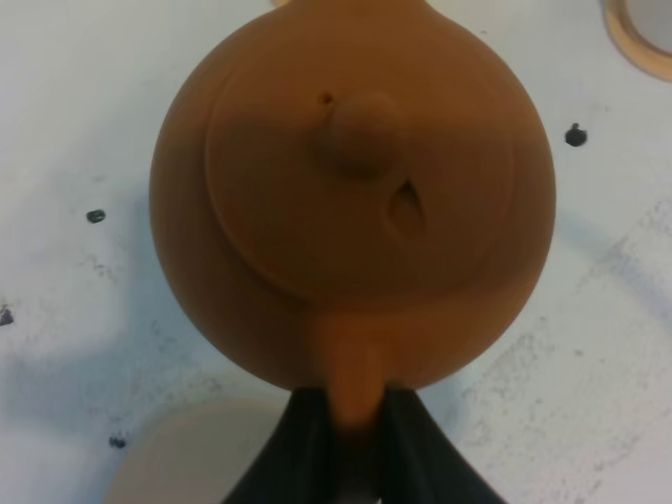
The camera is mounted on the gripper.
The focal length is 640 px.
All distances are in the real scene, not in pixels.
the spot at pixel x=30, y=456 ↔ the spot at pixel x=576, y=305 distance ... 0.232m.
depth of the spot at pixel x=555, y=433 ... 0.249m.
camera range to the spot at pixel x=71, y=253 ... 0.288m.
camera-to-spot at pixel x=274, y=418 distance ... 0.257m.
